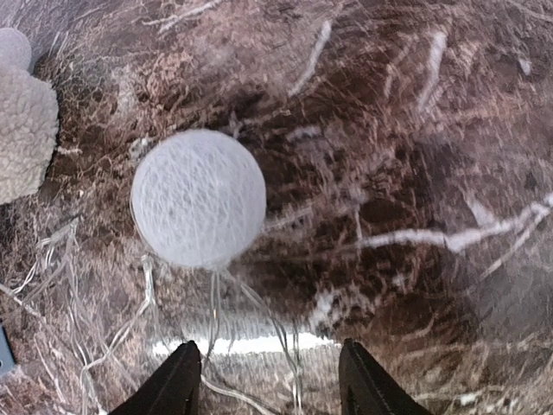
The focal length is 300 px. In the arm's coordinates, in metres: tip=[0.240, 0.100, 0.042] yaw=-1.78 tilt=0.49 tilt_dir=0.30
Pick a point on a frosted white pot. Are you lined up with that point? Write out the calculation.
Frosted white pot: at (199, 194)
Spot straight below the gripper: (289, 320)
Offset right in the picture ~ -0.025 m
Offset up in the picture ~ 0.057 m
Picture right, in the arm's axes = (cos(yaw), sin(yaw)) = (cos(-1.78), sin(-1.78)) = (-0.208, -0.978)
Picture up, in the arm's axes = (-sin(yaw), cos(yaw)) = (0.978, -0.208)
Move = offset right * picture right + offset up * picture up = -0.025 * (-0.208, -0.978) + 0.057 * (0.978, -0.208) = (0.061, 0.013) m
New position = tip + move = (0.240, 0.100) + (0.061, 0.013) = (0.301, 0.113) m
Length of the move = sqrt(0.061**2 + 0.013**2) = 0.062 m
Lined up (within 0.02 m)? 0.062 >= 0.02, so no
